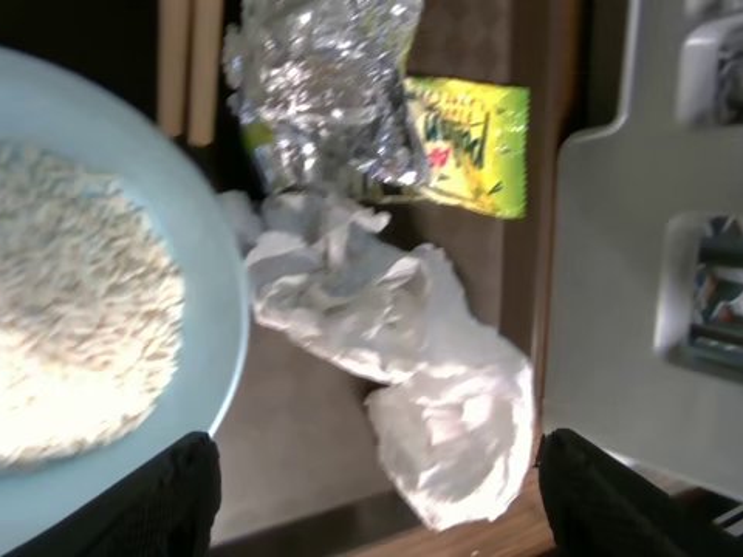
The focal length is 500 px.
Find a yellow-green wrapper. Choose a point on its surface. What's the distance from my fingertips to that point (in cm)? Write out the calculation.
Where the fingertips would meet: at (370, 457), depth ≈ 9.5 cm
Yellow-green wrapper: at (469, 115), depth ≈ 21.1 cm
Ahead = object depth - fingertip depth = 21.1 - 9.5 = 11.6 cm
Right of the fingertips ≈ 4.0 cm
Down from the fingertips ≈ -10.3 cm
Total distance = √(ahead² + right² + down²) = √(11.6² + 4.0² + (-10.3)²) = 16.0 cm
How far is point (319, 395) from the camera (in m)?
0.203
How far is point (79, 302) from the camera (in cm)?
14.2
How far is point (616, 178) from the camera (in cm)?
22.1
